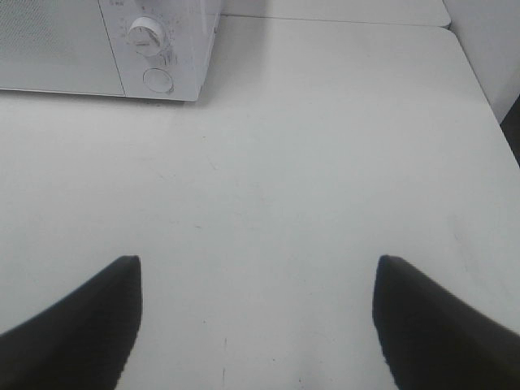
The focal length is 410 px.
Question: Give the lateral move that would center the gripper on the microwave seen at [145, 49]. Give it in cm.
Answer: Left by 11.7 centimeters.

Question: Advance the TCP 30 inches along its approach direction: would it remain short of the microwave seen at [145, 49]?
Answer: No.

